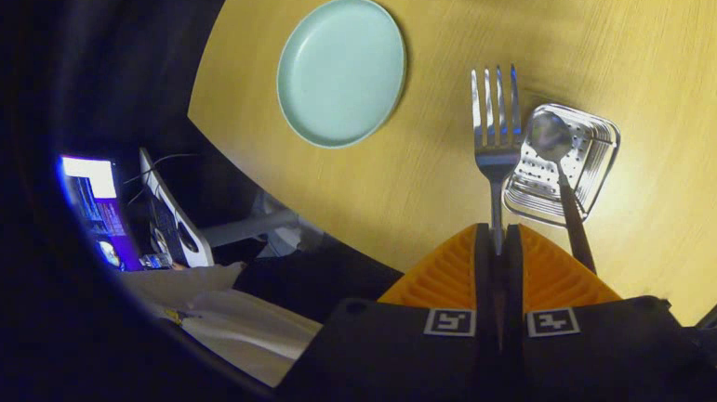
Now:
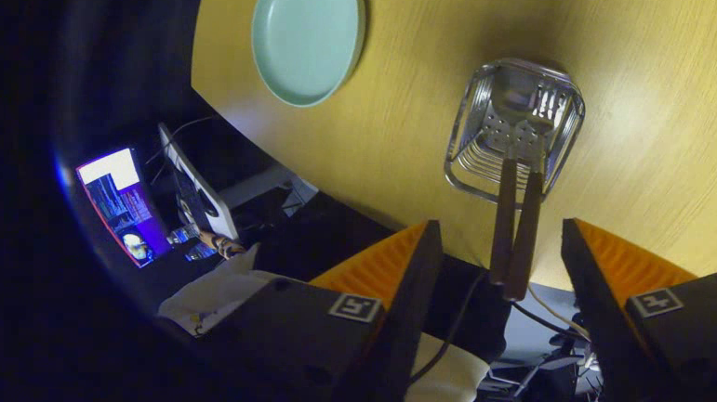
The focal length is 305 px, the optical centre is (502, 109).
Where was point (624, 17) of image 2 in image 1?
[630, 74]
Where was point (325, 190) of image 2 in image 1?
[332, 237]
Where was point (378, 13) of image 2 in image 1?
[417, 65]
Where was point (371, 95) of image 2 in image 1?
[403, 140]
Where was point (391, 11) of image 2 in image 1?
[430, 64]
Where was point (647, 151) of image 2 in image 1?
[654, 184]
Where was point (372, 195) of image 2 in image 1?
[391, 240]
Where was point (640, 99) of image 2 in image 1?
[645, 140]
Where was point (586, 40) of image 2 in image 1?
[601, 94]
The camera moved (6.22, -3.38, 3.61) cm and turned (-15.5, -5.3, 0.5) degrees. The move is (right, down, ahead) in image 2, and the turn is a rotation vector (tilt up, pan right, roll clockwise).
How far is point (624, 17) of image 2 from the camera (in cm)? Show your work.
In image 1: (630, 74)
Lens distortion: too large to triangulate
Depth ≈ 24.5 cm
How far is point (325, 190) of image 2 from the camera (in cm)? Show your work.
In image 1: (332, 237)
Lens distortion: too large to triangulate
Depth ≈ 38.6 cm
